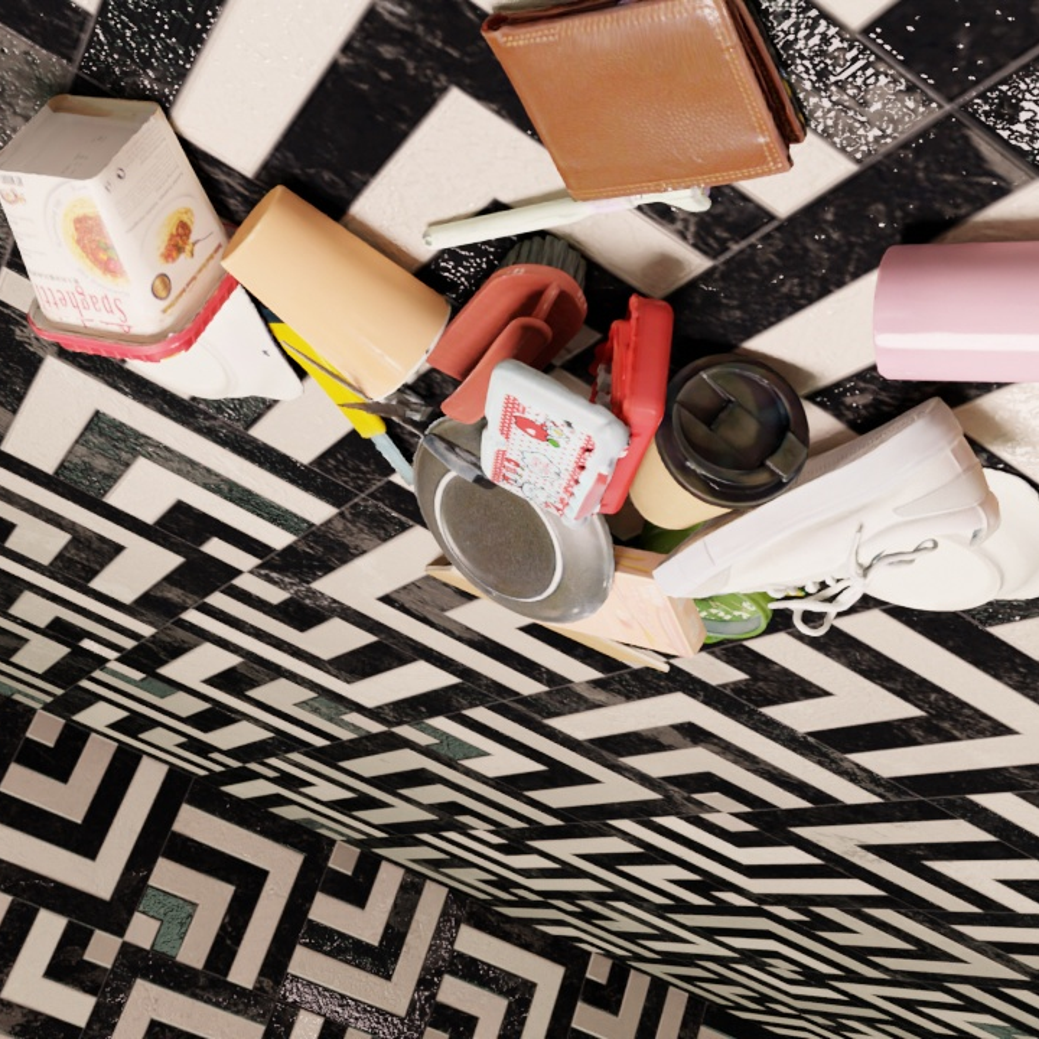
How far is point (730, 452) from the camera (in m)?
0.760
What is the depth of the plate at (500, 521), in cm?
94.9
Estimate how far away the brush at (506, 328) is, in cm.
77.2
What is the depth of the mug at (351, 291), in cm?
78.9
